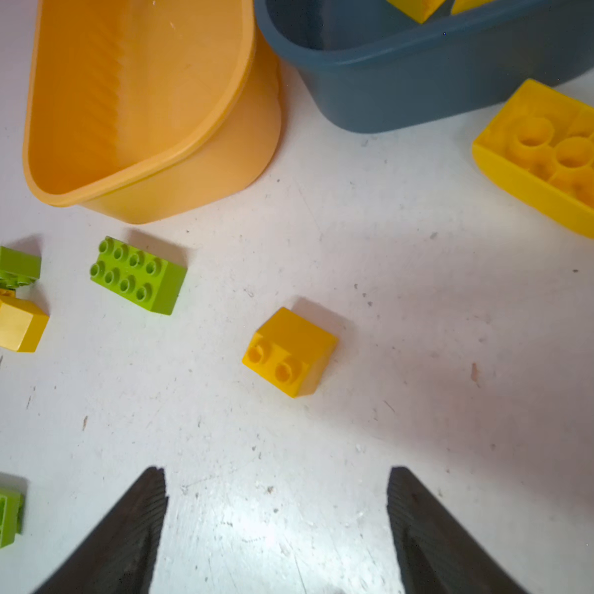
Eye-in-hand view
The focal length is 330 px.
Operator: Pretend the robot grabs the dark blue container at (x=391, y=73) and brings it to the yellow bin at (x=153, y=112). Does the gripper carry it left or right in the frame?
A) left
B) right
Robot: A)
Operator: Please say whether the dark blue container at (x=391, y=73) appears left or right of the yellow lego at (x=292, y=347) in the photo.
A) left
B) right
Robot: B)
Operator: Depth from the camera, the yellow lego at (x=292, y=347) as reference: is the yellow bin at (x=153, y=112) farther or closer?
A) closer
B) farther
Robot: B)
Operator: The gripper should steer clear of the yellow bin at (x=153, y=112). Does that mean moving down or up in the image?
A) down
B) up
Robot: A)
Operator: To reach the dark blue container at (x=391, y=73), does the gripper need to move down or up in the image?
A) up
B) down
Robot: A)
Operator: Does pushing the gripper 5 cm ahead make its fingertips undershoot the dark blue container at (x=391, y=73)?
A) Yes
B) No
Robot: A)
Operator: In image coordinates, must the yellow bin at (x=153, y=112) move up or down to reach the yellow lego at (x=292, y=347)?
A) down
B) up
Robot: A)
